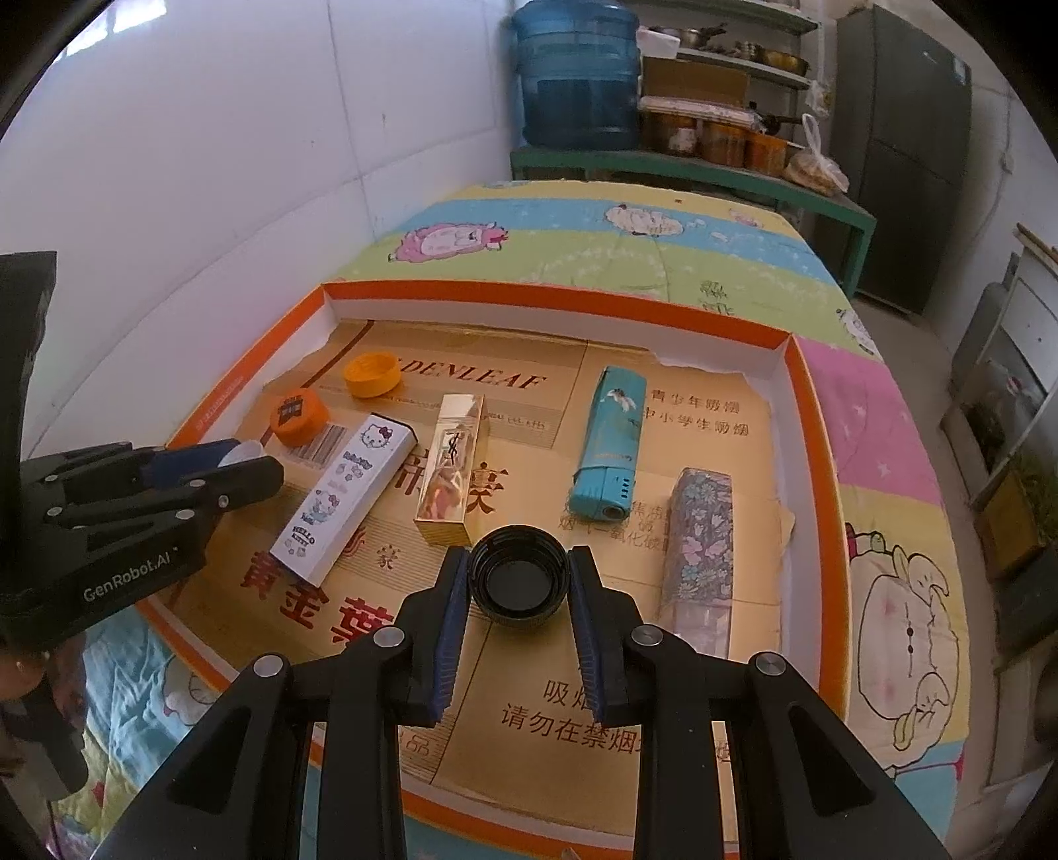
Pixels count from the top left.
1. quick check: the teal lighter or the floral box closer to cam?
floral box
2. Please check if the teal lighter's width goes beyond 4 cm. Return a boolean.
false
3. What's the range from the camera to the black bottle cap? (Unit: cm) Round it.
12
